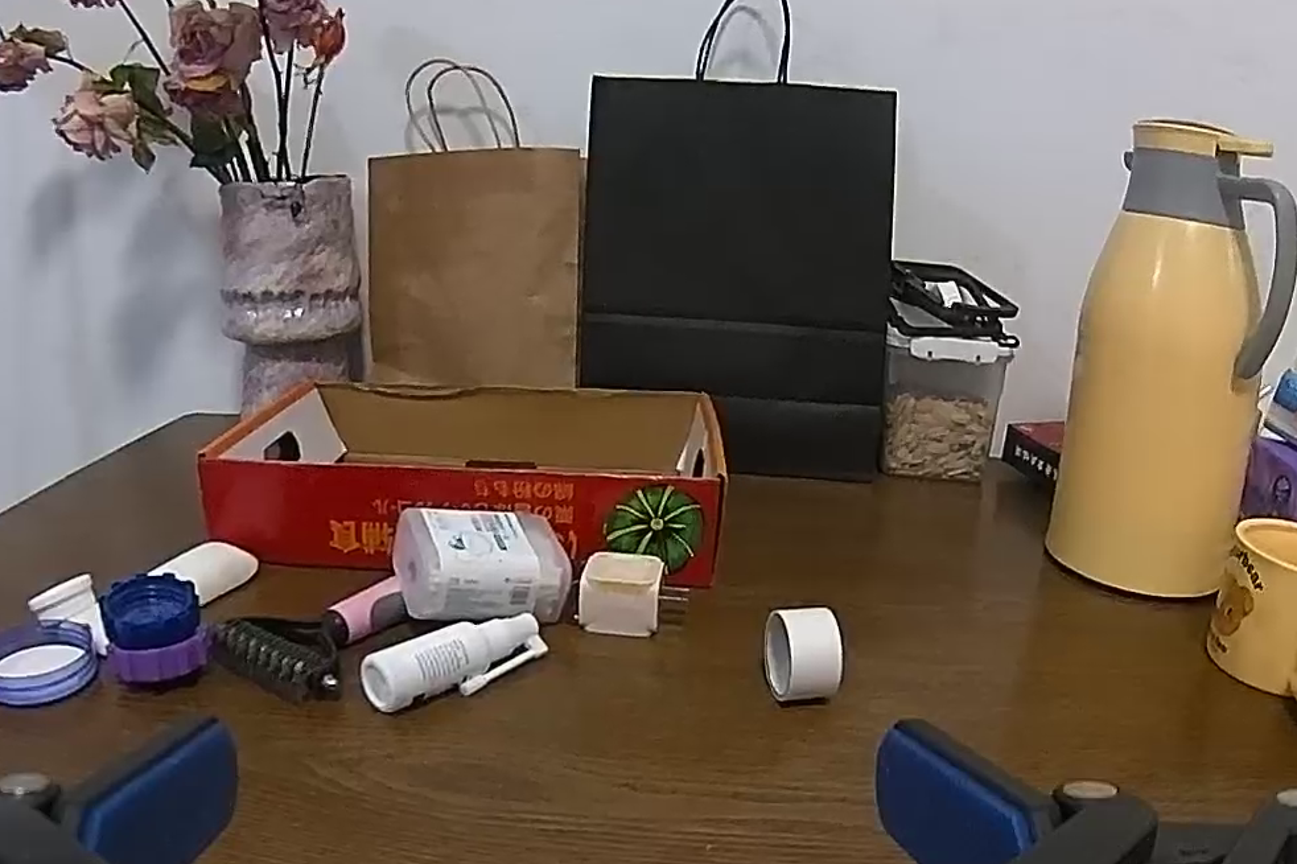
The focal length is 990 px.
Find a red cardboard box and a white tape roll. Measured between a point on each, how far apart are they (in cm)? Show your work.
Red cardboard box: at (311, 478), depth: about 59.5 cm
White tape roll: at (803, 640), depth: about 45.0 cm
Difference in the image plane: about 27.9 cm
Depth difference = 59.5 - 45.0 = 14.5 cm
Straight-line distance = sqrt(difference in the image plane^2 + depth difference^2) = sqrt(27.9^2 + 14.5^2) = 31.4 cm
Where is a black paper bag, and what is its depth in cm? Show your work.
Position in the image: (737, 234)
Edge pixels: (584, 215), (890, 231)
Span in the image = sqrt((890 - 584)^2 + (231 - 215)^2) = 306 px
Real span: about 25.3 cm
Depth = focal length * real span / span in the image = 990 * 25.3 / 306 = 81.9 cm
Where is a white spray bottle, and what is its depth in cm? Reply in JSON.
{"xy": [473, 651], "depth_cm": 47.7}
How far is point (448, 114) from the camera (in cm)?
89.2
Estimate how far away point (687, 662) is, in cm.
50.9
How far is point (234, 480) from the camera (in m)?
0.600
